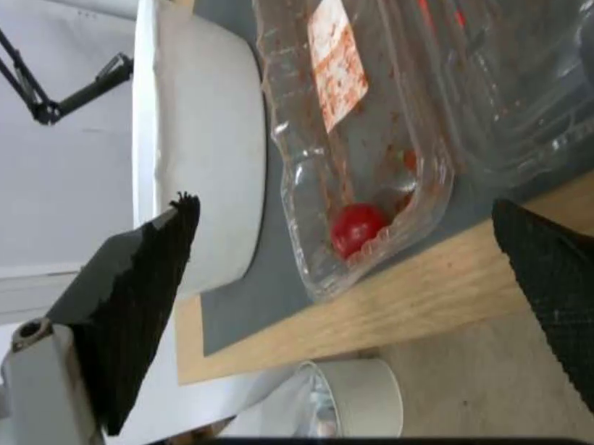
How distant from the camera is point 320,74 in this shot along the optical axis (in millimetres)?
207

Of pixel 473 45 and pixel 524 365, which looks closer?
pixel 473 45

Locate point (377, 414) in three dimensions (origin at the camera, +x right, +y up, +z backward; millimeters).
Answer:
(263, -468, -1137)

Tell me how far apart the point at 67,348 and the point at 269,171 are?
0.748 feet

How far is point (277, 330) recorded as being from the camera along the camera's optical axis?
11.42 inches

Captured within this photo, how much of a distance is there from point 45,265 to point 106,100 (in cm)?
41.5

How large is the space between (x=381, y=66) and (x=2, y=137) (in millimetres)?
1208

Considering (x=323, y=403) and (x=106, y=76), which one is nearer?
(x=106, y=76)

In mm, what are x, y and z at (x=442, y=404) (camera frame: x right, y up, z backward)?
(447, -420, -1065)

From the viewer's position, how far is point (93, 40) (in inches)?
37.36

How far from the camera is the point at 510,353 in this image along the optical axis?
34.78 inches

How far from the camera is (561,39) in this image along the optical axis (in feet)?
0.351

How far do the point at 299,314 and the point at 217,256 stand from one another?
0.078 m

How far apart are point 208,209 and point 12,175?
40.56 inches

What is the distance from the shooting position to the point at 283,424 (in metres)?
1.078

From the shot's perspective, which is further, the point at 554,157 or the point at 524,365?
the point at 524,365

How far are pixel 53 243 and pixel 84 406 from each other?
1134 mm

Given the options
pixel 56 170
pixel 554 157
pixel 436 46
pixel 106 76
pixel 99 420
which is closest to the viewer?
pixel 99 420

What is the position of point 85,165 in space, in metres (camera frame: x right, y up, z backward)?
(-0.664, 0.136, -1.145)

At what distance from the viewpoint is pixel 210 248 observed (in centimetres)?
28.1

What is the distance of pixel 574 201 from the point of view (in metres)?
0.105

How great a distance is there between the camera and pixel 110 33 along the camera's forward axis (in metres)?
0.946

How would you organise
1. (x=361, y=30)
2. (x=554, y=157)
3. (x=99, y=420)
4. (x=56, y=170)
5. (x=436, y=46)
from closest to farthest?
(x=99, y=420) → (x=554, y=157) → (x=436, y=46) → (x=361, y=30) → (x=56, y=170)
